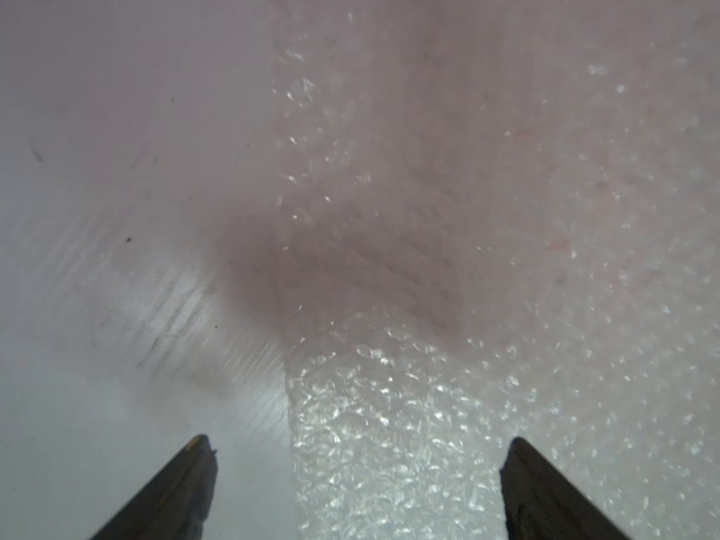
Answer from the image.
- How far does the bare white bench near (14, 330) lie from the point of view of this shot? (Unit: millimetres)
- I'd say 97 millimetres.
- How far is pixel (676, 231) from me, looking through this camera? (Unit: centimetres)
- About 12.0 centimetres from the camera.
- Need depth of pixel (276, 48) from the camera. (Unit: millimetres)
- Estimated at 91 millimetres.
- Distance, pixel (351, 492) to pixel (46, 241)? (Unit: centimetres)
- Looks like 12.2 centimetres.
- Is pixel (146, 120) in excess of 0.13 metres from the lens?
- No.
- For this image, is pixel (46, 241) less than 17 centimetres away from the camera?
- Yes.
